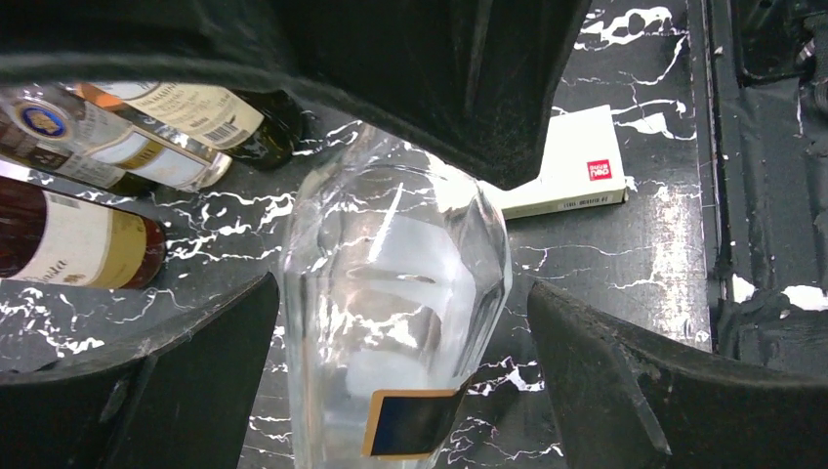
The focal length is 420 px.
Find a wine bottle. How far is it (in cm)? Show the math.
Location: (78, 243)
Edges: (75, 285), (84, 200)
Size in pixels = sqrt((84 - 75)**2 + (285 - 200)**2) = 85 px
Real size ~ 7.0 cm
Depth = focal length * real size / size in pixels = 420 * 7.0 / 85 = 34.6 cm
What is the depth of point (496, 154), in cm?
10.2
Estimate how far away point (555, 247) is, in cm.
28.0
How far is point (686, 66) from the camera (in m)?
0.275
